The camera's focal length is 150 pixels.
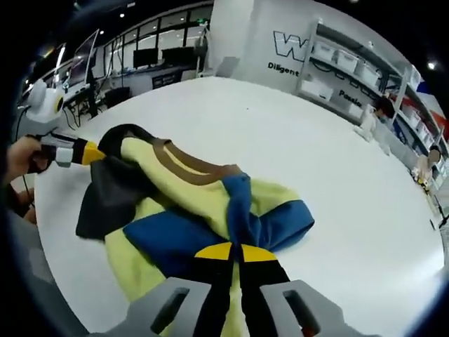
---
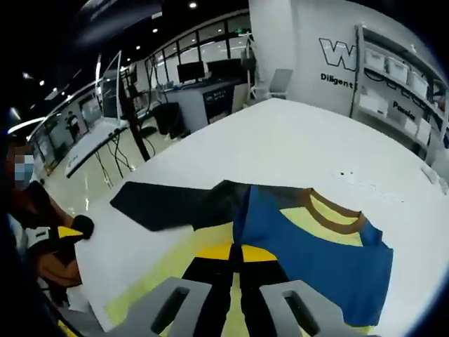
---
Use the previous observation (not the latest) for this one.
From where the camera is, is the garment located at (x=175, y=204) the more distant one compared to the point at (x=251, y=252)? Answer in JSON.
{"estimate": true}
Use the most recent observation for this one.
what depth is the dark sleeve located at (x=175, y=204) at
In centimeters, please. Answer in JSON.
{"estimate_cm": 26.3}
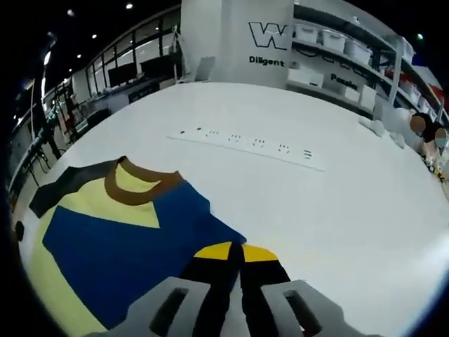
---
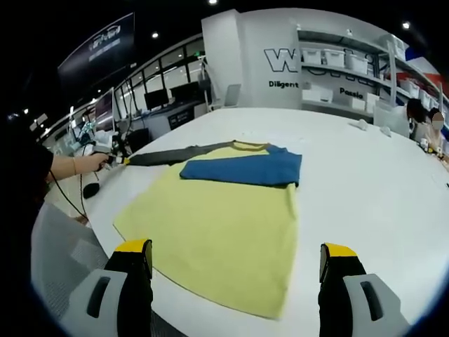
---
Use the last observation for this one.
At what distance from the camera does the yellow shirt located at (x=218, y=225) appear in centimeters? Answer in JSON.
{"estimate_cm": 23.8}
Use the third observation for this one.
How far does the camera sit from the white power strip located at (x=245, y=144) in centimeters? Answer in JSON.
{"estimate_cm": 24.1}
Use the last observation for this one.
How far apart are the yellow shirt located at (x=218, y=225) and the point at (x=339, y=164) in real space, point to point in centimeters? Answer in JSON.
{"estimate_cm": 35.6}
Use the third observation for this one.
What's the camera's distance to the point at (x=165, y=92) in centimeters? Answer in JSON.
{"estimate_cm": 60.0}
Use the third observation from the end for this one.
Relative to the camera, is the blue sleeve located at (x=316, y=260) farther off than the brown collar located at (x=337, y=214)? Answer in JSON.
{"estimate": false}
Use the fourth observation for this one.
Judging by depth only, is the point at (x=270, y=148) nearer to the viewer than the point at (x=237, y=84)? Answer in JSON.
{"estimate": true}
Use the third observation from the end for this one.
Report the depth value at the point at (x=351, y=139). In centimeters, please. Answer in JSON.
{"estimate_cm": 41.4}
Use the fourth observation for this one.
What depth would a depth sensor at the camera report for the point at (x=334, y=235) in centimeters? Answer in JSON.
{"estimate_cm": 18.2}
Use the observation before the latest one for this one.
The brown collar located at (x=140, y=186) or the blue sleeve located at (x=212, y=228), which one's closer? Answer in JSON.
{"estimate": "blue sleeve"}
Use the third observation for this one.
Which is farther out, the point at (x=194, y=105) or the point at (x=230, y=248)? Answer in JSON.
{"estimate": "point at (x=194, y=105)"}
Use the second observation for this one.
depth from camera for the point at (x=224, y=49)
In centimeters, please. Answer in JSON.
{"estimate_cm": 254.4}
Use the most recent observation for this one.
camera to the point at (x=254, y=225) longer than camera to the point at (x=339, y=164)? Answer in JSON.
{"estimate": false}
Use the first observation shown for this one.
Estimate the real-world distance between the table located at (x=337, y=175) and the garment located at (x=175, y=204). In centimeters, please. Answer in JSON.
{"estimate_cm": 30.0}
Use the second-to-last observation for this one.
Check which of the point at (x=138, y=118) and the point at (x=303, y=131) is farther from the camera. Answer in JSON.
{"estimate": "point at (x=138, y=118)"}
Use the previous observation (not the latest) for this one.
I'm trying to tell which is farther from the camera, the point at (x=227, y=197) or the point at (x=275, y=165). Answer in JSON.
{"estimate": "point at (x=275, y=165)"}
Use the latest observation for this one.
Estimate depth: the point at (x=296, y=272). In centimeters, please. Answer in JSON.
{"estimate_cm": 15.3}
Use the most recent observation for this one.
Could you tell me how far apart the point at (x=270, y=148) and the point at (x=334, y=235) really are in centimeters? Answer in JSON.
{"estimate_cm": 30.6}
